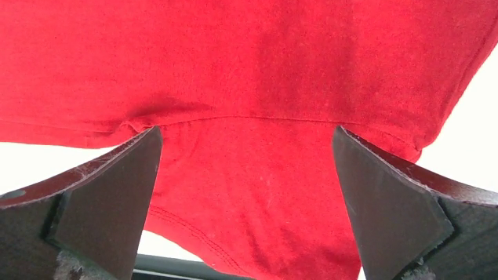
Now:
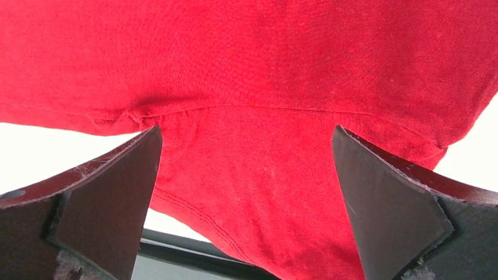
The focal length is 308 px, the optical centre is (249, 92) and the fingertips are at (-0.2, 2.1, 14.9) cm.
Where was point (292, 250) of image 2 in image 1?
[287, 258]
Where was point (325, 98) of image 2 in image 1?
[319, 109]
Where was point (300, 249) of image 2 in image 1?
[294, 256]
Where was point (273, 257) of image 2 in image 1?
[268, 266]
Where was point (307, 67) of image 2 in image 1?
[305, 82]
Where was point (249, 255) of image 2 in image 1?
[243, 266]
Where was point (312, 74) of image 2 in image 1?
[309, 88]
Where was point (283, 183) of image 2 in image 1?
[278, 192]
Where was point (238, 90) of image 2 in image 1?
[240, 102]
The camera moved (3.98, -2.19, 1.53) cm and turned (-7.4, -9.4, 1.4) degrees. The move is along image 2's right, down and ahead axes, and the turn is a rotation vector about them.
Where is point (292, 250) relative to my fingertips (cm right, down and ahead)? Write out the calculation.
In image 1: (287, 258)
Lens distortion: small
Without the rotation = (287, 258) rotated by (7.4, 9.4, -1.4) degrees = (340, 213)
Shift in x = 340 - 292 = 48 px
Pixels from centre = 340 - 249 = 91 px
Depth = (focal length * move right - pixels from centre * move ahead) / shift = (308 * 3.98 - 91 * 1.53) / 48 = (1225.84 - 139.23) / 48 = 1086.61 / 48 = 22.6 cm
Right of the camera ≈ 3.2 cm
Down from the camera ≈ 11.7 cm
Offset = (right, down, depth) - fingertips = (3.2, 11.7, 22.6) - (-0.2, 2.1, 14.9) = (3.4, 9.6, 7.7) cm
Is that point where the fingertips would close? no
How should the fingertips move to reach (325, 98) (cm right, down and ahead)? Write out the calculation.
In image 1: (319, 109)
Lens distortion: small
Without the rotation = (319, 109) rotated by (7.4, 9.4, -1.4) degrees = (375, 66)
Shift in x = 375 - 325 = 50 px
Pixels from centre = 375 - 249 = 126 px
Depth = (focal length * move right - pixels from centre * move ahead) / shift = (308 * 3.98 - 126 * 1.53) / 50 = (1225.84 - 192.78) / 50 = 1033.06 / 50 = 20.7 cm
Right of the camera = (x - centre x) * depth / focal length = (325 - 249) * 20.7 / 308 = 5.1 cm
Down from the camera = (y - centre y) * depth / focal length = (98 - 92) * 20.7 / 308 = 0.4 cm
Offset = (right, down, depth) - fingertips = (5.1, 0.4, 20.7) - (-0.2, 2.1, 14.9) = (5.3, -1.7, 5.8) cm
Is that point where the fingertips would close? no
